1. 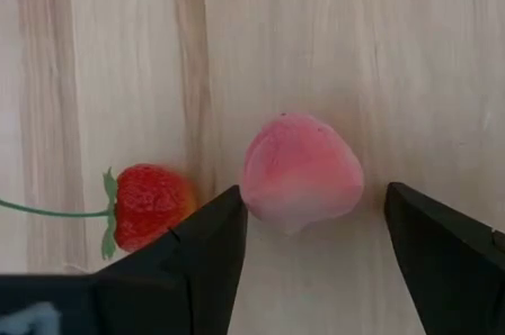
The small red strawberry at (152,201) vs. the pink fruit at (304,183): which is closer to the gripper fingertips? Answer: pink fruit
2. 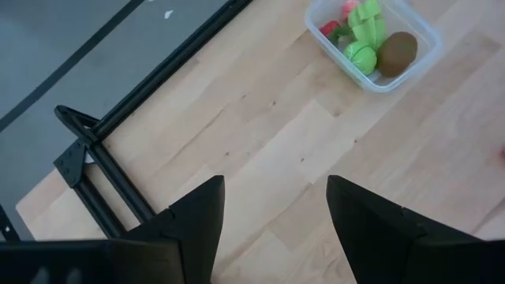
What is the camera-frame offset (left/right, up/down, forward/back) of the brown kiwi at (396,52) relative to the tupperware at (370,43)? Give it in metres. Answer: 0.027 right, 0.019 down, 0.018 back
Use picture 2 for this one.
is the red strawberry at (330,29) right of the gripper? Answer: Yes
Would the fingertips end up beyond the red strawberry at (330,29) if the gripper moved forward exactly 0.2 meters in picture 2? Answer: No
